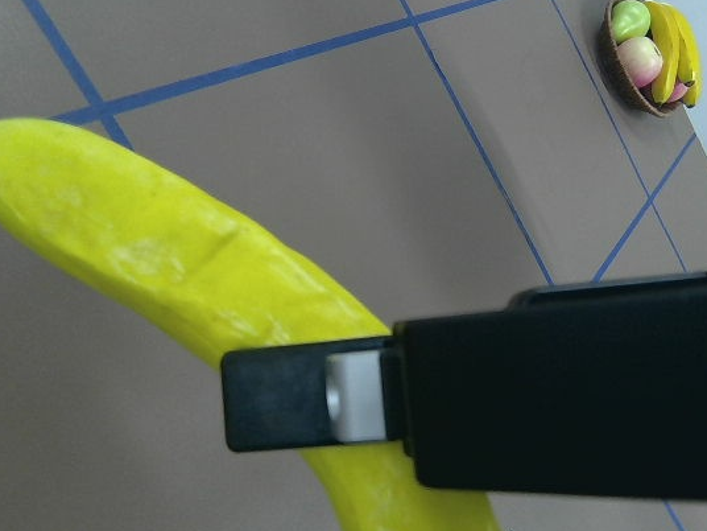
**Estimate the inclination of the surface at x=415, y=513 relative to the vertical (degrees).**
43°

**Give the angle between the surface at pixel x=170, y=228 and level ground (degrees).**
32°

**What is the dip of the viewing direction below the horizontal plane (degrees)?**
47°

